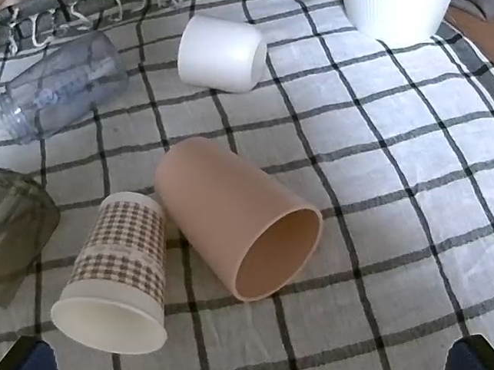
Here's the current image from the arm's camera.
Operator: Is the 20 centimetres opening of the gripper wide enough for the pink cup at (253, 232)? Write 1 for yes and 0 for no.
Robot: 1
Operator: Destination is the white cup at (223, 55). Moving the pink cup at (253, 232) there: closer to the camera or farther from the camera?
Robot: farther
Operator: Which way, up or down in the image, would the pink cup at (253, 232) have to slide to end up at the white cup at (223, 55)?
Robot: up
